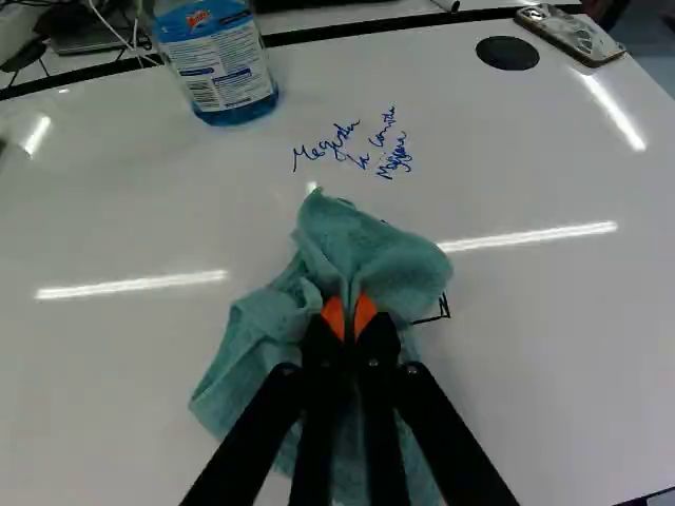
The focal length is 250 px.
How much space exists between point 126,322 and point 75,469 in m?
0.11

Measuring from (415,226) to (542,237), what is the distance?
0.12 meters

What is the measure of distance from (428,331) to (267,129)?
306 millimetres

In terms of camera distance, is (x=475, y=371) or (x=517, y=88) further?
(x=517, y=88)

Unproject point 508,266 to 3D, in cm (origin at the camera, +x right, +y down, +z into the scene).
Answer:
(15.0, 0.4, 23.3)

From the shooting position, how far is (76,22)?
0.40 metres

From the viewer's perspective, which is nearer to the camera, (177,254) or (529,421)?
(529,421)

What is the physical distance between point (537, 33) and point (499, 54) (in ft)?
0.30

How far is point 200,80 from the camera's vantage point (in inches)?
10.72

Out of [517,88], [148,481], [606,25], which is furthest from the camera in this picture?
[606,25]

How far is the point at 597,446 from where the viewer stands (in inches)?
6.78

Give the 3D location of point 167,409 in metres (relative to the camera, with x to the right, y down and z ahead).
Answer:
(-0.142, 0.116, 0.195)

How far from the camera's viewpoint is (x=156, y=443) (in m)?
0.18

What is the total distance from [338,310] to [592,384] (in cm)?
20.8

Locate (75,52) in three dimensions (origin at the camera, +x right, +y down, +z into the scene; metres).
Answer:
(-0.476, -0.367, 0.411)

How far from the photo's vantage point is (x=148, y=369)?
208 millimetres

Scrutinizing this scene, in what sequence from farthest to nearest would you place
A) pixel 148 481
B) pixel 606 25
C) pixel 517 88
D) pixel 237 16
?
pixel 606 25 > pixel 517 88 > pixel 237 16 > pixel 148 481

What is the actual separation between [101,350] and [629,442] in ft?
1.40

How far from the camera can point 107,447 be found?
18.5 centimetres

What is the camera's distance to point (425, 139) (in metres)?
0.30

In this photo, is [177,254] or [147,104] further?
[147,104]

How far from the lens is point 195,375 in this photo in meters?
0.20

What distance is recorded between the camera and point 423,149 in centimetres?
29.6
